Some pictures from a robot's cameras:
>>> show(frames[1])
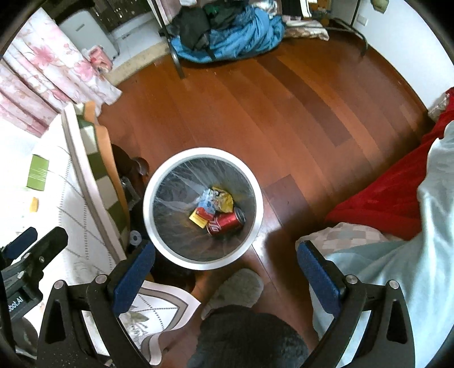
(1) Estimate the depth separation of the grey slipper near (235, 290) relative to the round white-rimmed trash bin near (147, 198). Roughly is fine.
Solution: 12 cm.
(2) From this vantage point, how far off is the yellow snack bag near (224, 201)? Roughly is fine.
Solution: 52 cm.
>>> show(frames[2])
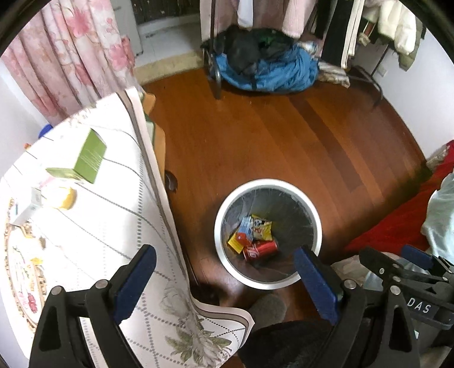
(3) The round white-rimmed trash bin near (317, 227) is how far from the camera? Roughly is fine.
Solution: 38 cm.
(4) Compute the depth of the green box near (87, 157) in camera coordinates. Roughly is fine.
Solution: 21 cm.
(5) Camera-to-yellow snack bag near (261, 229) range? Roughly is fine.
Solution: 57 cm.
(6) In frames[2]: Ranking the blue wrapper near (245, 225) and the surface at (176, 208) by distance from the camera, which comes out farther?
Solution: The surface at (176, 208).
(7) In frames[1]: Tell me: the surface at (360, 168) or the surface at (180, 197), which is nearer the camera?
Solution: The surface at (180, 197).
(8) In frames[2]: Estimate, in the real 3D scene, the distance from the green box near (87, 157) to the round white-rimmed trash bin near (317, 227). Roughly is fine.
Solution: 47 cm.
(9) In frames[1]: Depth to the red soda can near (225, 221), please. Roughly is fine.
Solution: 51 cm.
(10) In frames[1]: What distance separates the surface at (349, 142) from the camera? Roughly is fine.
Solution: 59 cm.
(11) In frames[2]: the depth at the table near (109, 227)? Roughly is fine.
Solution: 21 cm.
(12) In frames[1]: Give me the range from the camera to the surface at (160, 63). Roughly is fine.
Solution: 84 cm.
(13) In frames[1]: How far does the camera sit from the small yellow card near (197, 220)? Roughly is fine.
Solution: 55 cm.
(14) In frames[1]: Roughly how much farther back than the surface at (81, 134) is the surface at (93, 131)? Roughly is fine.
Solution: 5 cm.
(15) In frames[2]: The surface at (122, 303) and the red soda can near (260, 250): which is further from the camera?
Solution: The red soda can near (260, 250).
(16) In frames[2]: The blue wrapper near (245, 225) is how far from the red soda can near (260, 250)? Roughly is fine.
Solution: 9 cm.
